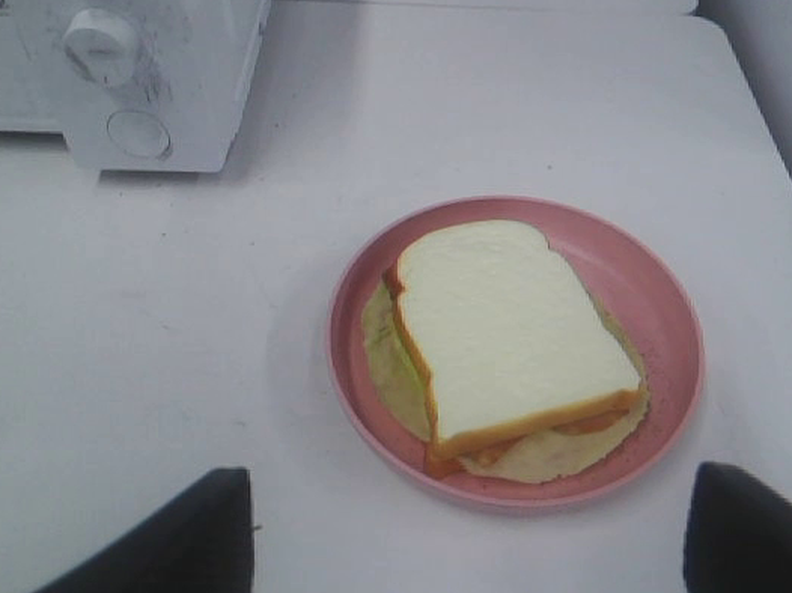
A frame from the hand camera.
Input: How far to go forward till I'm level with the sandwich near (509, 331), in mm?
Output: ~256 millimetres
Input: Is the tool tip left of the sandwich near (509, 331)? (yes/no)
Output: Yes
